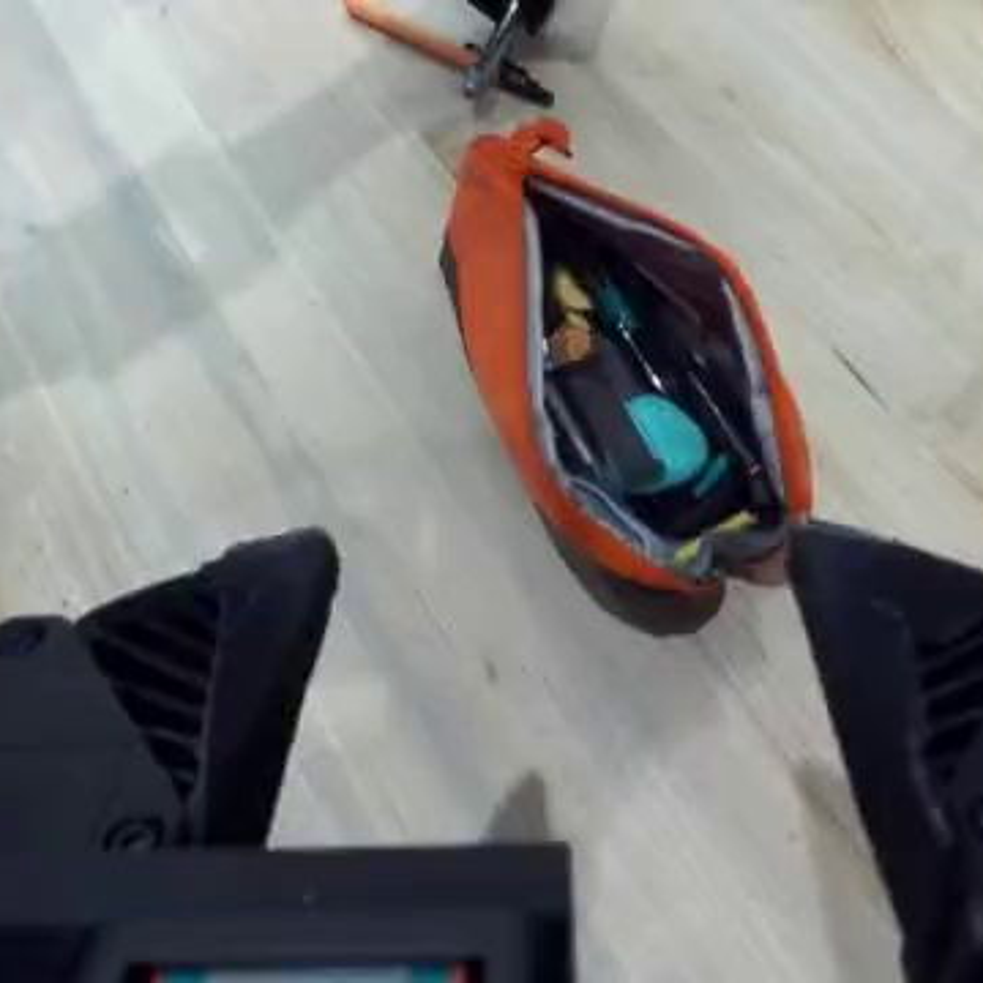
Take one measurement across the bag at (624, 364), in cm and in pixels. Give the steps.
Physical size ≈ 20.1 cm
Edge pixels: (510, 135), (730, 575)
Apparent size = √((730 - 510)² + (575 - 135)²) = 492 px
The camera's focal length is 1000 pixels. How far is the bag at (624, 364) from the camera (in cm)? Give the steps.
Depth = focal length · physical size / apparent size = 1000 · 20.1 / 492 = 40.9 cm
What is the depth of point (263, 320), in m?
0.50
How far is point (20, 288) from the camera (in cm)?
52.0
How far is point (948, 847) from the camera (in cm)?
10.6
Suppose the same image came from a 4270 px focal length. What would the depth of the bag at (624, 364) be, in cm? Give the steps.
Depth = focal length · physical size / apparent size = 4270 · 20.1 / 492 = 174.4 cm
